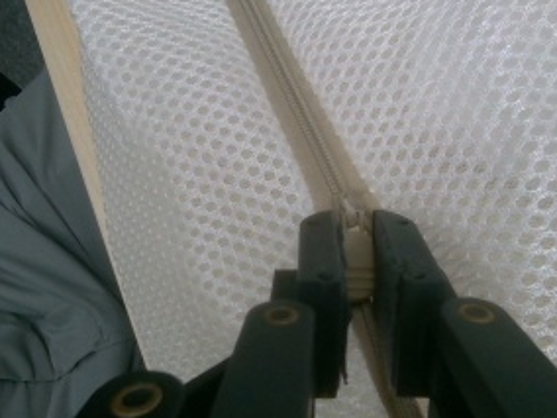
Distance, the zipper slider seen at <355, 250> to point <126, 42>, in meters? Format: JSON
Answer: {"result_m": 0.092}
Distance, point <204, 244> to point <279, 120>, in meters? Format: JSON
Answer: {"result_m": 0.037}
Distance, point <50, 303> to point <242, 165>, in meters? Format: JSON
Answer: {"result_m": 0.176}
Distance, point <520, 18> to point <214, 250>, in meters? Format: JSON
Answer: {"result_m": 0.096}
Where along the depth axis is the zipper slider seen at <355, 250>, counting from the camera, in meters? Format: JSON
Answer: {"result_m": 0.092}
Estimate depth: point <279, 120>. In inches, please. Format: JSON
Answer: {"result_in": 4.4}
